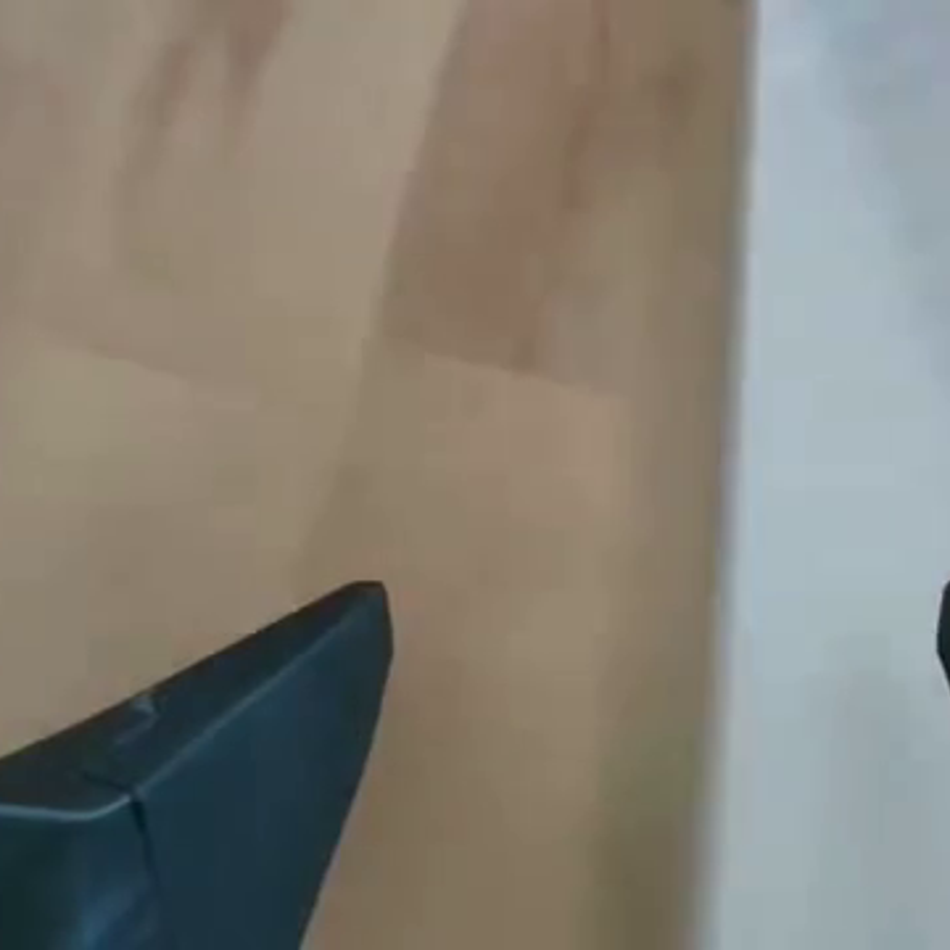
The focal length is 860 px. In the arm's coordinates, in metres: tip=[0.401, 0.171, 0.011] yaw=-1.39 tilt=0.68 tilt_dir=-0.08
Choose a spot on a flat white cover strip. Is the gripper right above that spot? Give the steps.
Flat white cover strip: pixel (858, 502)
Going straight down, the gripper lands at: (629, 642)
Error right in the picture: about 0.041 m
Error up in the picture: about 0.025 m
Picture right, in the arm's axes = (cos(yaw), sin(yaw)) = (cos(-1.39), sin(-1.39)) = (0.180, -0.984)
Picture up, in the arm's axes = (-sin(yaw), cos(yaw)) = (0.984, 0.180)
Move = error right * picture right + error up * picture up = 0.041 * (0.180, -0.984) + 0.025 * (0.984, 0.180) = (0.032, -0.036) m
Goal = tip + move = (0.401, 0.171) + (0.032, -0.036) = (0.433, 0.135) m
Length of the move = sqrt(0.032^2 + (-0.036)^2) = 0.048 m
Lined up (within 0.02 m)? 0.048 >= 0.02, so no
